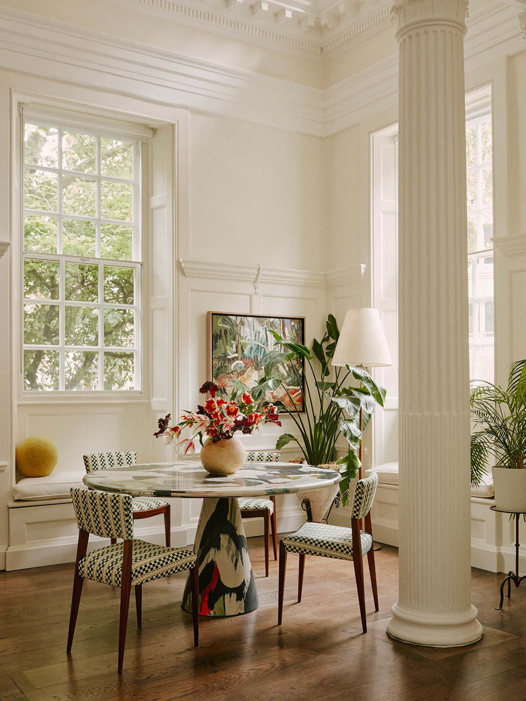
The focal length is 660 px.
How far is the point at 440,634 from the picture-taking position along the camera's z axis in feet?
10.7

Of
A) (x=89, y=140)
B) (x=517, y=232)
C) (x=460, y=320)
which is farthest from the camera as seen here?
(x=89, y=140)

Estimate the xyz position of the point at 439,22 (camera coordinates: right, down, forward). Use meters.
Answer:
(0.90, -1.68, 3.39)

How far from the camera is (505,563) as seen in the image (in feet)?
15.2

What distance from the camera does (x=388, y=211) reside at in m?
6.12

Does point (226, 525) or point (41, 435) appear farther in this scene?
point (41, 435)

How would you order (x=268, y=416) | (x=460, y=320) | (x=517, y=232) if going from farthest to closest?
(x=517, y=232) > (x=268, y=416) > (x=460, y=320)

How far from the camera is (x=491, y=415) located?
4.32 m

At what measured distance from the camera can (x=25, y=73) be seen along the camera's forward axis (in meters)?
5.09

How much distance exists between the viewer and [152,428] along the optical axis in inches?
232

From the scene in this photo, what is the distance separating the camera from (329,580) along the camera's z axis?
4527mm

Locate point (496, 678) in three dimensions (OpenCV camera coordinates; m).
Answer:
(1.04, 1.46, 2.94)

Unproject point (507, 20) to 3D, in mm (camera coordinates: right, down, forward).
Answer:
(1791, -2423, 4840)

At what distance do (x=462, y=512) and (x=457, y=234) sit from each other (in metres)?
1.42

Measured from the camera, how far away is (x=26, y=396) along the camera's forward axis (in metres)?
5.38

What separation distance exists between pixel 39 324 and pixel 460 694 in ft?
13.7

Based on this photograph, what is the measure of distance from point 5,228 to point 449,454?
3620mm

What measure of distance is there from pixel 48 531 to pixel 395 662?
116 inches

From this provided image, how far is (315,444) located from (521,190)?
107 inches

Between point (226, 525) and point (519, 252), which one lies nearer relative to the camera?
point (226, 525)

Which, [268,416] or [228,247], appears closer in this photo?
[268,416]

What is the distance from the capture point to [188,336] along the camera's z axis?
5.77 metres

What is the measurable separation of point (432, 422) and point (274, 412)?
1084 millimetres
